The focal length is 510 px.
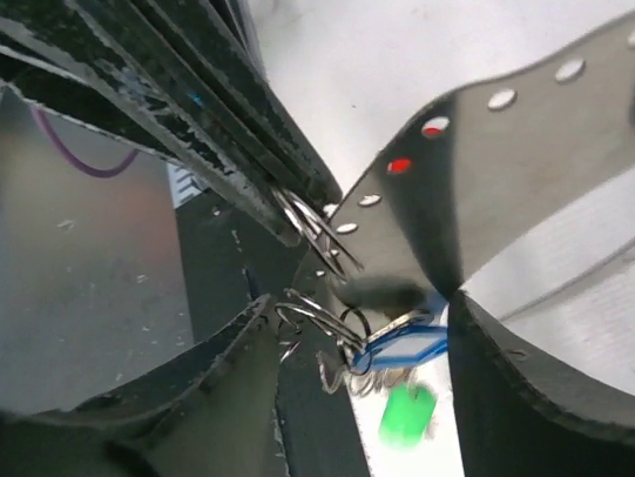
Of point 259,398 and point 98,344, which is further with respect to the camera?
point 98,344

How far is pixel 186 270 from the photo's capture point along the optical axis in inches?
17.71

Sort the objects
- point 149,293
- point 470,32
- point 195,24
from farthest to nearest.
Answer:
point 149,293 > point 470,32 > point 195,24

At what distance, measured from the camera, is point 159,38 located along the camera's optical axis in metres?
0.075

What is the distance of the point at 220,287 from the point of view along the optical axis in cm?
42.4

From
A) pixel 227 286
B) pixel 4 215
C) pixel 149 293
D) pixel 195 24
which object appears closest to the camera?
pixel 195 24

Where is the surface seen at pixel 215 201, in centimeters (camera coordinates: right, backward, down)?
(-8.7, -44.8, -3.2)

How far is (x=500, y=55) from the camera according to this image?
335mm

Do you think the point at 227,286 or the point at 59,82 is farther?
the point at 227,286

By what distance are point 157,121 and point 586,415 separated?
73 millimetres

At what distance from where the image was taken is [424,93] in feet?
1.185

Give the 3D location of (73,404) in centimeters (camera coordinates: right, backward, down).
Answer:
(-22.6, -49.3, 15.5)

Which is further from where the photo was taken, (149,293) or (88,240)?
(88,240)

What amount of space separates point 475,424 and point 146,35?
8.9 cm

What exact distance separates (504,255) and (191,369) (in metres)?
0.253

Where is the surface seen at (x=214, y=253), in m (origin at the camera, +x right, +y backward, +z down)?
(-0.085, -0.435, 0.012)

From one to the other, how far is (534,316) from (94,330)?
401 millimetres

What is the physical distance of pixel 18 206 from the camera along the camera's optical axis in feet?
2.034

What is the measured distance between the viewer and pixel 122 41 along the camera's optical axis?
74 millimetres

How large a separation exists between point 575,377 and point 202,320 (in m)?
0.370

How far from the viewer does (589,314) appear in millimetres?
271

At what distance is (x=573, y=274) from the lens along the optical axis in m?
0.280

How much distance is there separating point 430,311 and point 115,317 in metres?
0.411
